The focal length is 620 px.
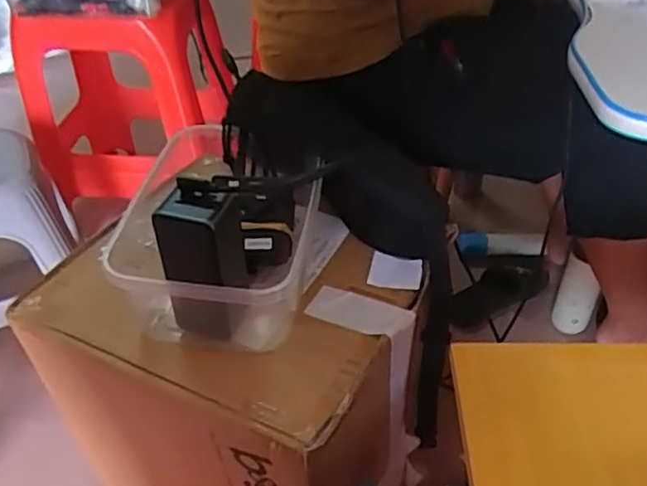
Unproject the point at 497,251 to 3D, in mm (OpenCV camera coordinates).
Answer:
(369, 20, 1296)

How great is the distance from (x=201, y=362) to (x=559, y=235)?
0.893 meters

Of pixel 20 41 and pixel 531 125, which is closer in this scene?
pixel 531 125

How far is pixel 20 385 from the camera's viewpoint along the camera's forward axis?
118.7 centimetres

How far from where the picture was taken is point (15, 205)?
111.2 centimetres

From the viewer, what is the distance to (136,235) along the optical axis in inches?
27.99

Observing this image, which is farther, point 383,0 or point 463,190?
point 463,190

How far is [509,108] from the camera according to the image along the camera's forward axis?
0.762 meters

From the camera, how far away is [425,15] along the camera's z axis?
27.62 inches

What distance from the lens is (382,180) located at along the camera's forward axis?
65.7 cm

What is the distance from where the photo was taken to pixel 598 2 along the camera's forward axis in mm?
621

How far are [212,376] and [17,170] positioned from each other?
811 mm

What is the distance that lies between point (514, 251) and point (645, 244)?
425 mm

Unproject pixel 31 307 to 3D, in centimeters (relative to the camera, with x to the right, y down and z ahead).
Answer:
(-28.1, 6.3, 61.0)

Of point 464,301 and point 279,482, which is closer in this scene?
point 279,482

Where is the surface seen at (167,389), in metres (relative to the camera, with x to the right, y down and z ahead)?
(-0.134, 0.127, 0.533)

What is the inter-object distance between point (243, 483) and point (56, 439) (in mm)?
757

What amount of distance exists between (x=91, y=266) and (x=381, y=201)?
1.017ft

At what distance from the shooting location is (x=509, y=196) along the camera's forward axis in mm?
1525

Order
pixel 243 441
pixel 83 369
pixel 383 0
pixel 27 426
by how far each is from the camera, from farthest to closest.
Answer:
1. pixel 27 426
2. pixel 383 0
3. pixel 83 369
4. pixel 243 441

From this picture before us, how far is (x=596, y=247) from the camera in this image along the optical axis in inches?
34.79

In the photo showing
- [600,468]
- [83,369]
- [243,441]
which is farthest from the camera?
[83,369]

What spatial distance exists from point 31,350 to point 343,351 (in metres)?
0.326
